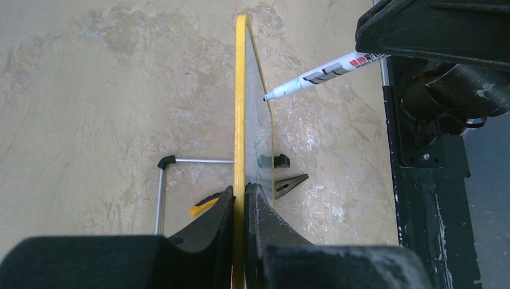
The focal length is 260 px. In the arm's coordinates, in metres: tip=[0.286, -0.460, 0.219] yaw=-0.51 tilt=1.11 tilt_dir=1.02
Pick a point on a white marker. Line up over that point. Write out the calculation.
White marker: at (356, 59)
Where the gripper would land: (239, 205)
Error right in the image ≈ 0.061 m
Error up in the image ≈ 0.070 m
Image right, in the arm's axes = (cos(yaw), sin(yaw)) = (cos(-0.51), sin(-0.51)) = (0.873, -0.488)
Image up, in the arm's axes = (-sin(yaw), cos(yaw)) = (0.488, 0.873)
Move = error right × image right + error up × image up = 0.061 × (0.873, -0.488) + 0.070 × (0.488, 0.873) = (0.087, 0.031) m
Target = tip + move = (0.286, -0.460) + (0.087, 0.031) = (0.373, -0.429) m
Length of the move = √(0.087² + 0.031²) = 0.092 m
Already lined up (within 0.02 m)? 0.092 ≥ 0.02, so no
